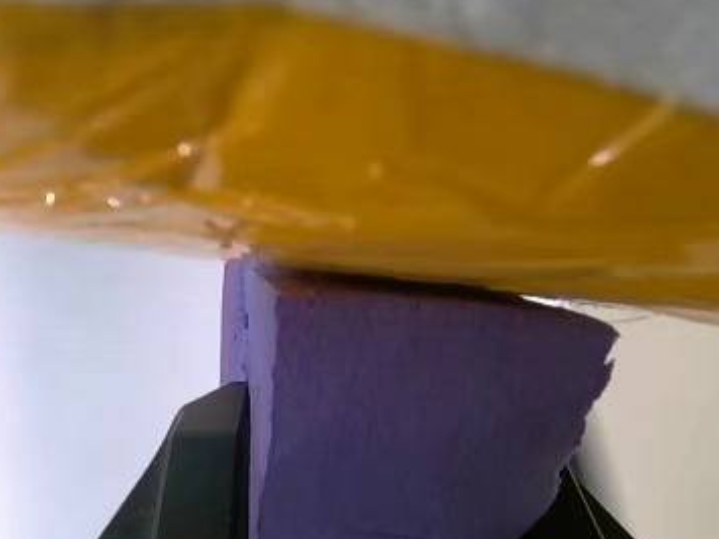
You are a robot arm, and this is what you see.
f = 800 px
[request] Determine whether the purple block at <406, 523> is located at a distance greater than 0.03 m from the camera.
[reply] yes
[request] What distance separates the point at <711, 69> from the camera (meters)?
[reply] ~0.050 m
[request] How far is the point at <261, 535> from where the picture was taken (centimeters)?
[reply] ~6.2 cm
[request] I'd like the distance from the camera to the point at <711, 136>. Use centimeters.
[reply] ~5.2 cm
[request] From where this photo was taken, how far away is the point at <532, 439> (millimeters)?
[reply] ~62 mm
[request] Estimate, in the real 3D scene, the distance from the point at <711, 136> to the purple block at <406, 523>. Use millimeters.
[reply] ~35 mm
